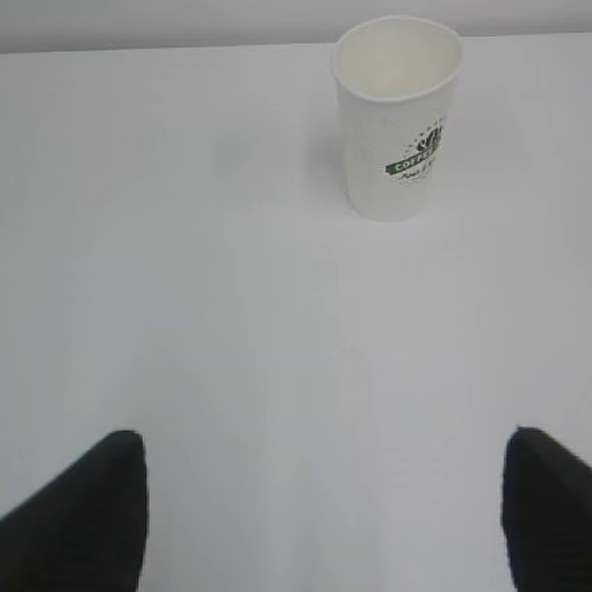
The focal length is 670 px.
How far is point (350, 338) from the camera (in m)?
0.423
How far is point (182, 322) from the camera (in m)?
0.435
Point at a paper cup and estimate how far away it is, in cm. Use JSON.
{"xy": [395, 61], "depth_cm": 45.9}
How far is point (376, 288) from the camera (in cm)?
44.8
